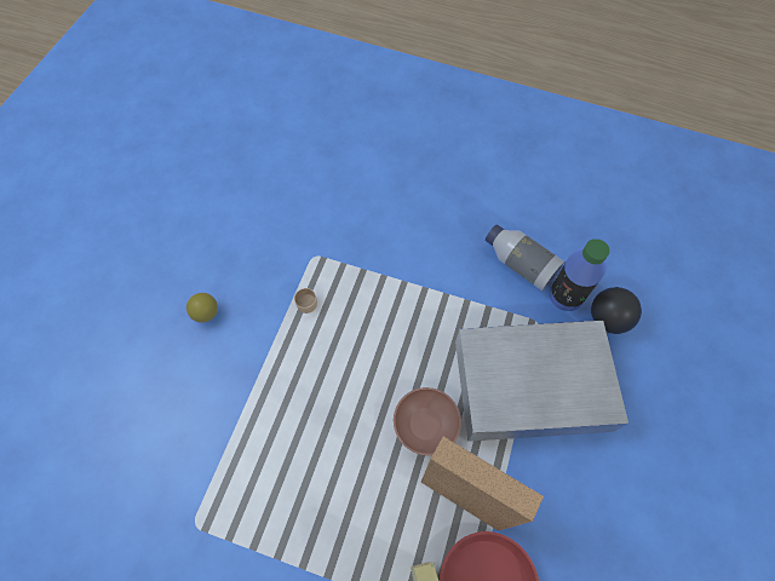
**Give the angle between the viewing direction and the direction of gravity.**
26°

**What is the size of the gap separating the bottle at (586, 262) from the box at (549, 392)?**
3.7 cm

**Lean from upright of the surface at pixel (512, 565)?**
89°

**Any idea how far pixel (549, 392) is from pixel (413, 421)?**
17.8 cm

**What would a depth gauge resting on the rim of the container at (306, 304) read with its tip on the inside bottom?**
1.7 cm

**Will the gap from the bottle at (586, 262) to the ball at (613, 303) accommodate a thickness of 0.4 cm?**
Yes

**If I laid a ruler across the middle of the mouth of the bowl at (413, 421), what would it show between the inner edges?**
8.2 cm

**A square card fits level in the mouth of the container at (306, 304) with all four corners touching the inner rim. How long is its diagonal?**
2.9 cm

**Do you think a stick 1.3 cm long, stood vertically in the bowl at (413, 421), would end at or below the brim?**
Yes

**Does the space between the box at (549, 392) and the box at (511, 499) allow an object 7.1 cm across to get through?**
No

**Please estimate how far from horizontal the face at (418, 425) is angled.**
0°

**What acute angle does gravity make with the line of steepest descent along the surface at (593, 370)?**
90°

